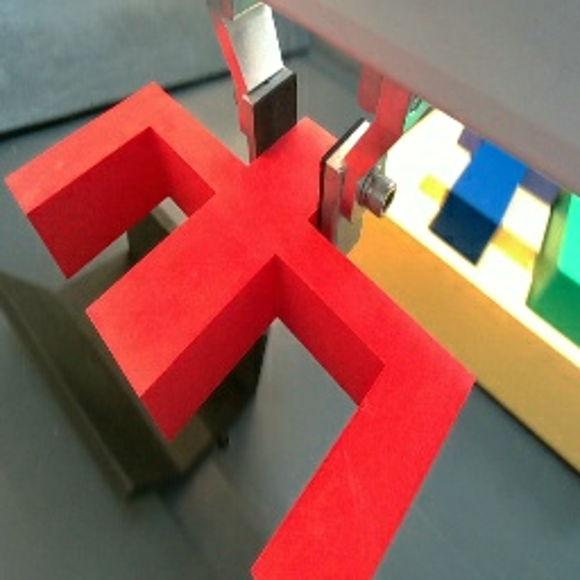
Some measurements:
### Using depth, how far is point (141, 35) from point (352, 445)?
40.0 cm.

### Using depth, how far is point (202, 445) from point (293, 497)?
5.2 cm.

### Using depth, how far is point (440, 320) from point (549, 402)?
7.5 cm.

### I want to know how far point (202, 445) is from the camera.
18.4 cm.

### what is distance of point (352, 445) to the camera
8.7 cm.

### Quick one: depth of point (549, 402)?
22.5 cm.

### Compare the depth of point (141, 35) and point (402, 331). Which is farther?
Point (141, 35).

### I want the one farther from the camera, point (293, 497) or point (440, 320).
Point (440, 320).

